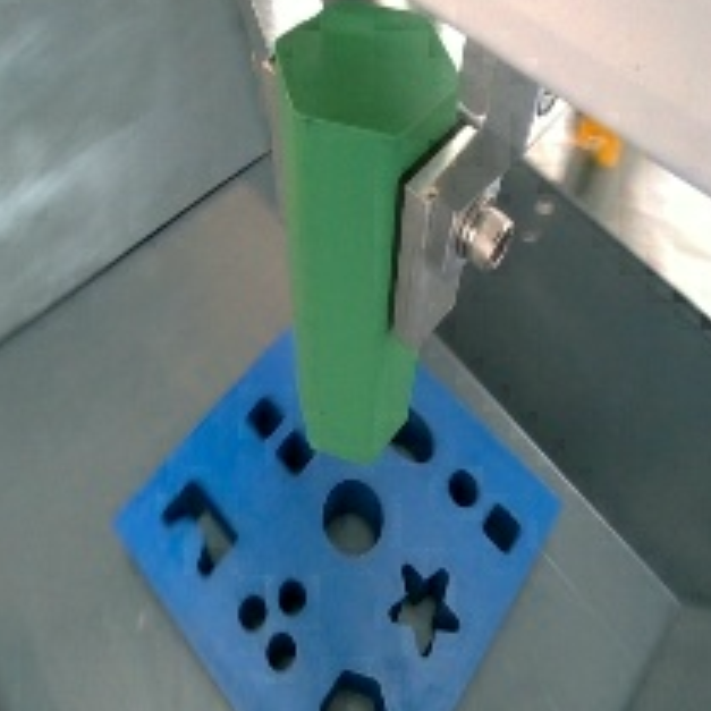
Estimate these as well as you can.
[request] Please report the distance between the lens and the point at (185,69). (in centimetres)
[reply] 55.0 cm
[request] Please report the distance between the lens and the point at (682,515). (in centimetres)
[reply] 39.0 cm
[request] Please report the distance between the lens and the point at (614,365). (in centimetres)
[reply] 39.4 cm
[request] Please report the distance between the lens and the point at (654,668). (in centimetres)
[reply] 38.1 cm
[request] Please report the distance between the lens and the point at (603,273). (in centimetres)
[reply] 38.2 cm
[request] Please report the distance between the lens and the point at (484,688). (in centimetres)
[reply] 37.4 cm
